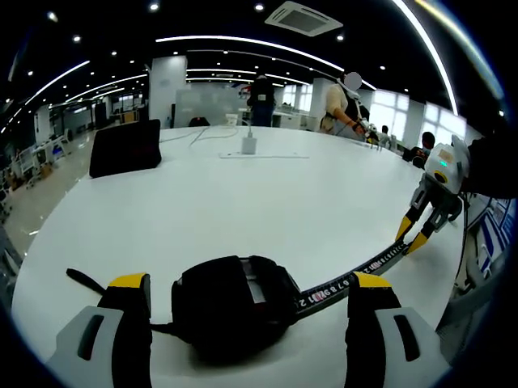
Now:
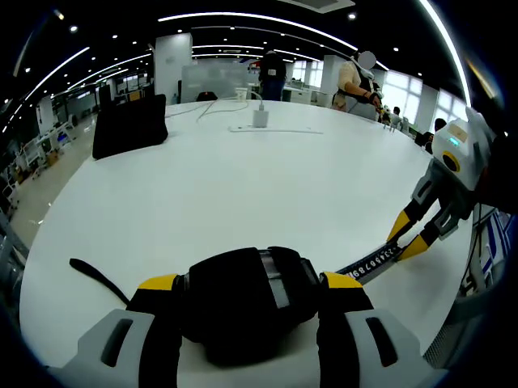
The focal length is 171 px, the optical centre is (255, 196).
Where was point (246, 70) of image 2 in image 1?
[237, 95]
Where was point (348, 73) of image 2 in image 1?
[336, 98]
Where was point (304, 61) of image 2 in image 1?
[294, 85]
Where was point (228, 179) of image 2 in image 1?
[218, 203]
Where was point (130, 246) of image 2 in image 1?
[126, 261]
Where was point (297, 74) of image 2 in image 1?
[287, 99]
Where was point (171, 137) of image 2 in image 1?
[164, 161]
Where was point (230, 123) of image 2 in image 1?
[220, 149]
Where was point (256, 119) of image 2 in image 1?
[245, 146]
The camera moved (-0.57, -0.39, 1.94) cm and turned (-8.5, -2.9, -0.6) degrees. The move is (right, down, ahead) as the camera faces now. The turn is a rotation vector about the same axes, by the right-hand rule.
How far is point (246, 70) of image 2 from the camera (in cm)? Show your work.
Same point in image 1: (237, 95)
Lens distortion: too large to triangulate
Depth ≈ 90.2 cm
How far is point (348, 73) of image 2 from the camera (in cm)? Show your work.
Same point in image 1: (336, 98)
Lens distortion: too large to triangulate
Depth ≈ 98.4 cm
